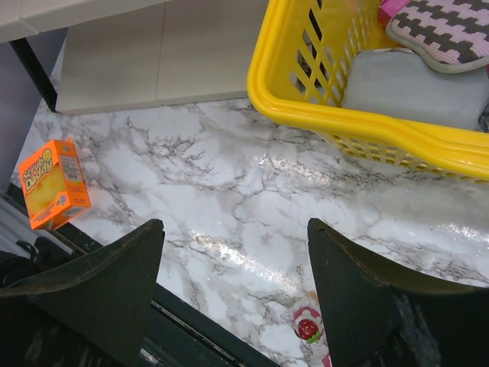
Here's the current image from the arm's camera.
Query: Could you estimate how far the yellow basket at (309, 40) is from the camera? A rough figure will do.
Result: Around 23 centimetres.
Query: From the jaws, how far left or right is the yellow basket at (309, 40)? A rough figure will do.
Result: Right by 6 centimetres.
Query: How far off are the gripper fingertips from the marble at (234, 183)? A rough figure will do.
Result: Around 29 centimetres.
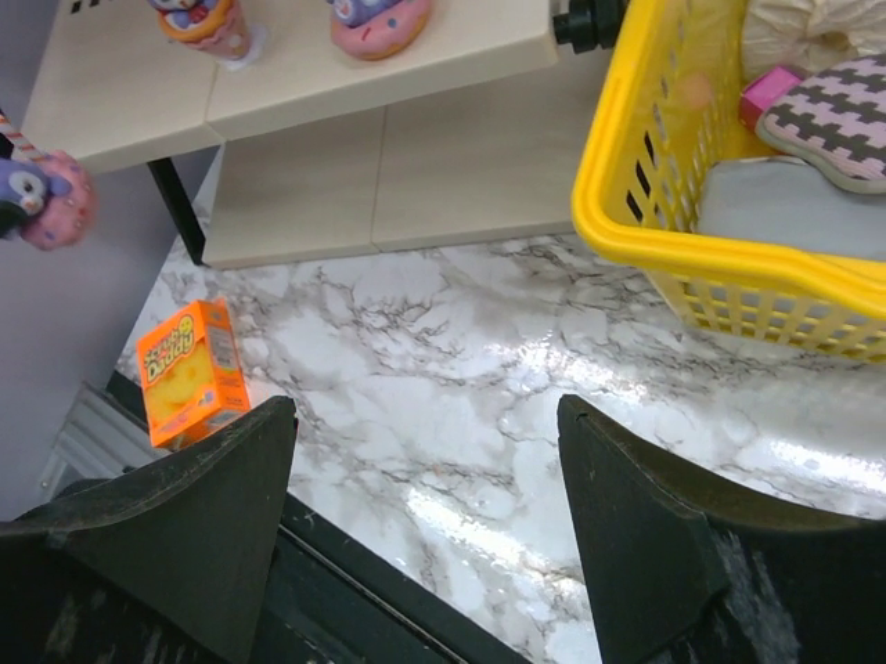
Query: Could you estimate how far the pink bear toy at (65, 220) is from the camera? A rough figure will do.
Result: Around 31 centimetres.
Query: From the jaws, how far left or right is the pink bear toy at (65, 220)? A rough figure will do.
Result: Left by 21 centimetres.
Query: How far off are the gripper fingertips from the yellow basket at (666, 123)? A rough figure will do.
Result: Around 21 centimetres.
